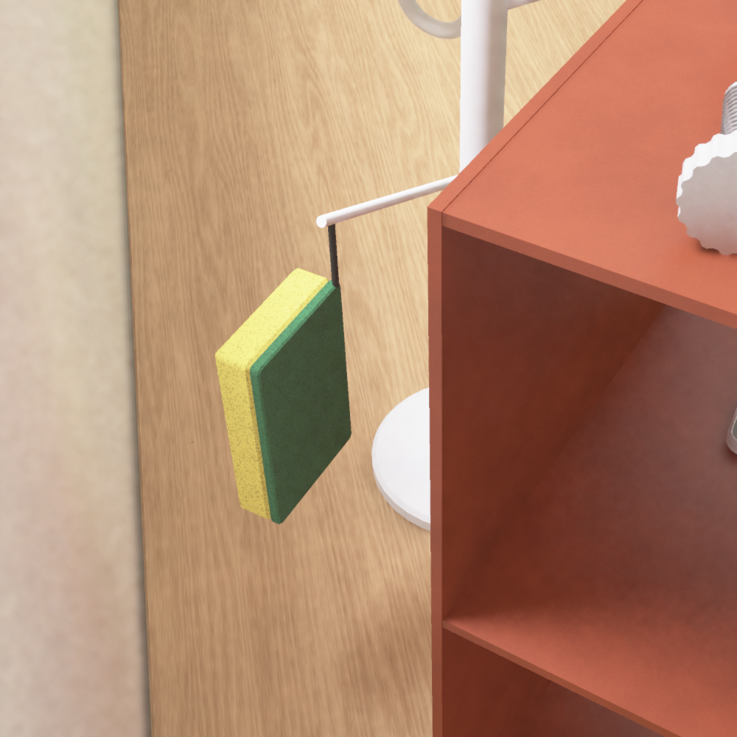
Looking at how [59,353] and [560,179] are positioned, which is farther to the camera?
[59,353]

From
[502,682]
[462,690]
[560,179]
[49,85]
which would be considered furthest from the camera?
[49,85]

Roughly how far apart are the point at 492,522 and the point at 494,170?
0.666 feet

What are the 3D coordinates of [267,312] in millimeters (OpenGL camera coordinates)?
(-49, 28, -658)

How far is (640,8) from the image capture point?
1.712ft

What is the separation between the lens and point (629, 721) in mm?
797

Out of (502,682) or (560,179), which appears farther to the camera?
(502,682)

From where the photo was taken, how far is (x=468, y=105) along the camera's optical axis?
74.2 cm

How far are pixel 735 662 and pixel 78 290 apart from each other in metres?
0.427

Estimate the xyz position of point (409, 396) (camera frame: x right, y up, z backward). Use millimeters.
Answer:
(31, -21, -1008)

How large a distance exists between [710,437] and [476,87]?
22.7cm

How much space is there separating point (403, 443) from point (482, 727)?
11.02 inches

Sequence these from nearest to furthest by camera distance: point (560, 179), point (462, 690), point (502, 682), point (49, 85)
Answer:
point (560, 179), point (462, 690), point (502, 682), point (49, 85)

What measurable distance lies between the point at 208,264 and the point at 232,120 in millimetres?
215

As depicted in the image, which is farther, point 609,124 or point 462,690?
point 462,690

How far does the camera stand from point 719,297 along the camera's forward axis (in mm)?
399

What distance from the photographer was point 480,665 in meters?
0.668

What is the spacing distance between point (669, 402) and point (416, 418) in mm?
318

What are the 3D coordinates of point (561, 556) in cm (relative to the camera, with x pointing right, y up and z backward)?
(8.8, -8.5, -61.0)

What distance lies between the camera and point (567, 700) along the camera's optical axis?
2.654ft

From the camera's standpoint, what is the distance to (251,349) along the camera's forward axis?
63.9 centimetres

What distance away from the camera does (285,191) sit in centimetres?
119.9

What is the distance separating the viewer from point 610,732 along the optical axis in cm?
79.2
